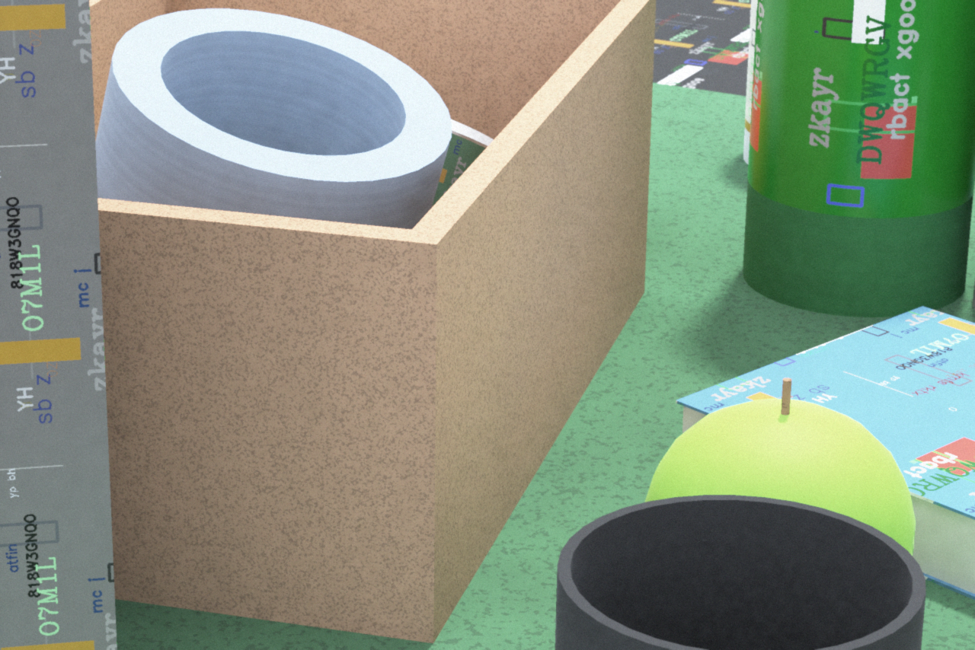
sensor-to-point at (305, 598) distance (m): 0.726
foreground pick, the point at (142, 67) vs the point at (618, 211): point at (142, 67)
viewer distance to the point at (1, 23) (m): 0.602
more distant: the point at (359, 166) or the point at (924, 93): point at (924, 93)
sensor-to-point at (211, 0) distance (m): 0.985
